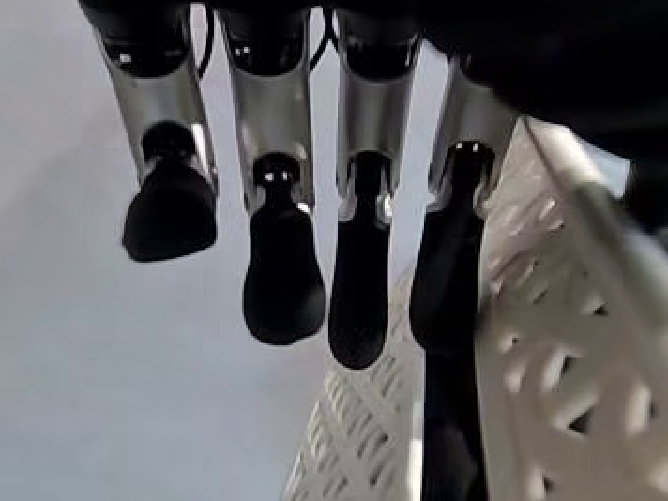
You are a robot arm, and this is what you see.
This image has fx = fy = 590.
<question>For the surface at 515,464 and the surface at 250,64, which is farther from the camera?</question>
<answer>surface at 250,64</answer>
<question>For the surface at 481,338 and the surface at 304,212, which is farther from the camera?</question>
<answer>surface at 304,212</answer>
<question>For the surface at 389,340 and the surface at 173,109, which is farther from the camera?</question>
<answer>surface at 389,340</answer>
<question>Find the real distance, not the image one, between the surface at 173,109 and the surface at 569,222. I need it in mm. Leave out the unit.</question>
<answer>79</answer>
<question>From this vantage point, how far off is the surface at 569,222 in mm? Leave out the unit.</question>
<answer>105</answer>
